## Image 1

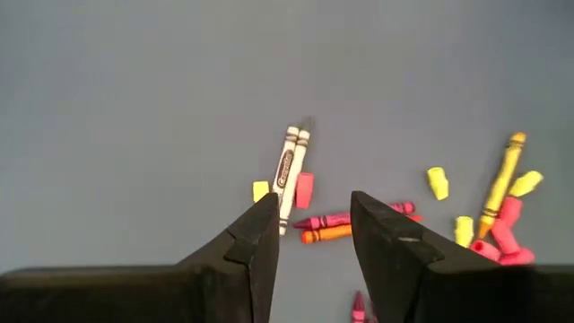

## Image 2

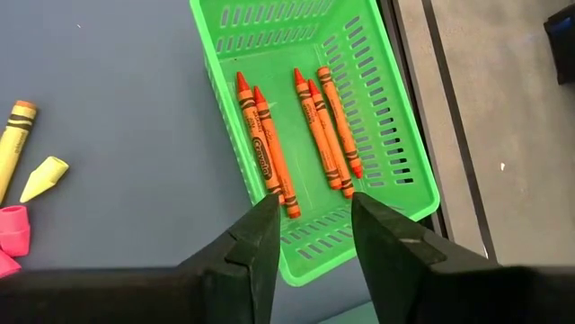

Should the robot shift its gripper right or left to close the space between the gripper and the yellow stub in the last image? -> Left
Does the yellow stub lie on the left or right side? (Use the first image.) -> Right
